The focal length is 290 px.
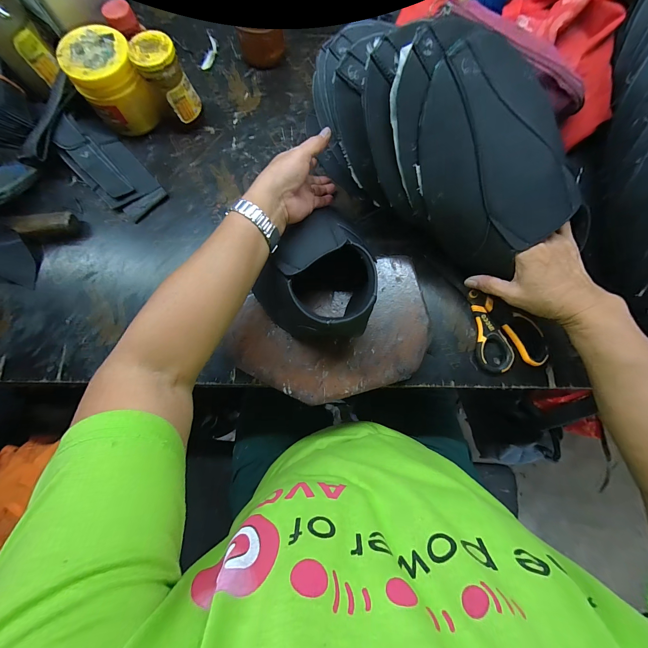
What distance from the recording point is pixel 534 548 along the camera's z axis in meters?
0.201

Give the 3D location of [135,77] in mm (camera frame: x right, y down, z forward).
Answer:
(-263, -343, 397)

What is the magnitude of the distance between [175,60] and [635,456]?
2.314ft

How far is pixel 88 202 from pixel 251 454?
47.0 centimetres

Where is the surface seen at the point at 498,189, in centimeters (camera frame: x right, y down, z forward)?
(18.8, -14.4, 30.8)

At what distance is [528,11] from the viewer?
43.1 centimetres

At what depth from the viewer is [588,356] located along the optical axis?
303 millimetres

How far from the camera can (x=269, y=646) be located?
13.8 centimetres

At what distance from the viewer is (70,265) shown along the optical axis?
0.418 m

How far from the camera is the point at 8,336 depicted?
40.1 cm

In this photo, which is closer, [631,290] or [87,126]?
[631,290]

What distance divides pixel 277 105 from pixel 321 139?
0.709 ft

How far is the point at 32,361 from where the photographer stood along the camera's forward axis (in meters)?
0.391

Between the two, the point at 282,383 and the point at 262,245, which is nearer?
the point at 262,245

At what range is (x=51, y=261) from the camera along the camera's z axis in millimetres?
418

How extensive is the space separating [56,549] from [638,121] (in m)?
0.667

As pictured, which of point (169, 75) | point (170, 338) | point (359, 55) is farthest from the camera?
point (169, 75)

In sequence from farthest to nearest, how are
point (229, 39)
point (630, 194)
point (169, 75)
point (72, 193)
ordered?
point (229, 39), point (72, 193), point (169, 75), point (630, 194)

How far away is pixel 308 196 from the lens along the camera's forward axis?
0.367 m

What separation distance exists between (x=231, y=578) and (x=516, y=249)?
15.56 inches

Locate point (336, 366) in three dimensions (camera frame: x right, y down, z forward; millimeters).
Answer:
(16, 56, 370)

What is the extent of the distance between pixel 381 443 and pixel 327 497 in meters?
0.138

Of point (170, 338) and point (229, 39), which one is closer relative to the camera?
point (170, 338)
